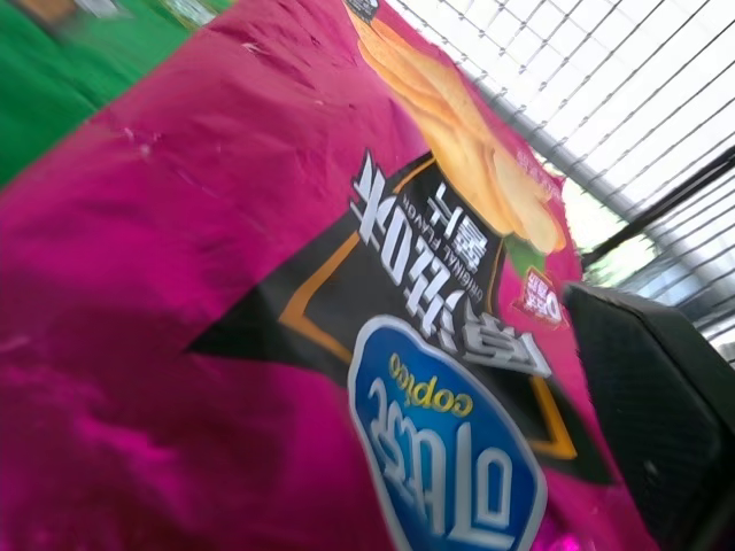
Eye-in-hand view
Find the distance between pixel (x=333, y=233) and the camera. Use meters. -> Looks like 0.095 m.
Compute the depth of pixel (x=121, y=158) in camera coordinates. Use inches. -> Roughly 2.9 in.
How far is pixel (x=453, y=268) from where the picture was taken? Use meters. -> 0.124 m, roughly.
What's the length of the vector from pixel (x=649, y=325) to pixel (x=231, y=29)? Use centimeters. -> roughly 11.3 cm
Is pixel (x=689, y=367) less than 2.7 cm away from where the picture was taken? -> No
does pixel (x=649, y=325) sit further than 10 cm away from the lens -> No
